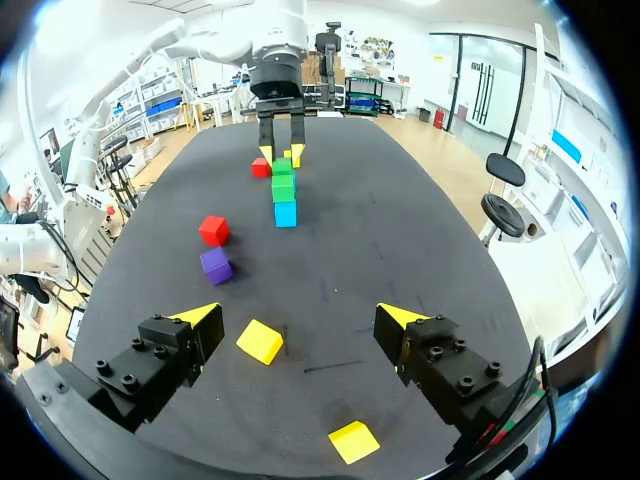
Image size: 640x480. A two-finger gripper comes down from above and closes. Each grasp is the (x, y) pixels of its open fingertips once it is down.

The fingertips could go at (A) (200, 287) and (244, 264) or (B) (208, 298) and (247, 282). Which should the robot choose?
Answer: A

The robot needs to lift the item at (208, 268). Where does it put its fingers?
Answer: [[202, 278], [237, 262]]

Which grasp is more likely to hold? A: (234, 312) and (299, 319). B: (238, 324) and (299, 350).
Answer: B

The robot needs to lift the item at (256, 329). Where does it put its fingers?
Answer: [[240, 373], [284, 317]]

